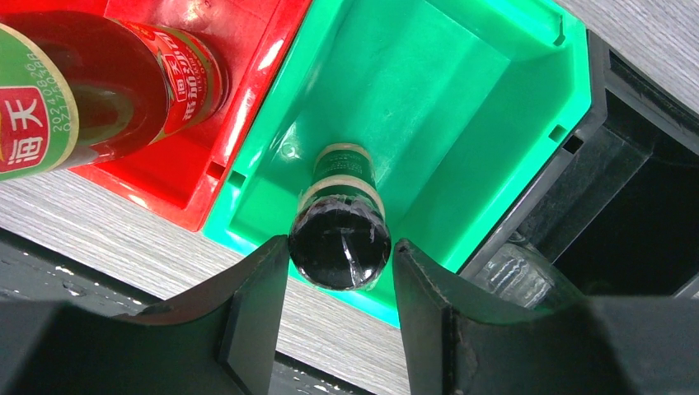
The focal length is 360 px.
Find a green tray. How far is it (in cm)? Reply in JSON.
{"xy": [440, 81], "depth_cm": 21.9}
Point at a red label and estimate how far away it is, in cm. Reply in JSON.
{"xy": [22, 106], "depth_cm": 8.4}
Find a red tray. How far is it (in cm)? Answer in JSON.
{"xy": [168, 177], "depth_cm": 17.7}
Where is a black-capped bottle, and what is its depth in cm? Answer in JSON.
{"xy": [340, 236], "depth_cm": 13.2}
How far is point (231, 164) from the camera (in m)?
0.157
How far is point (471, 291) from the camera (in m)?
0.089
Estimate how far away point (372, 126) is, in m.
0.229
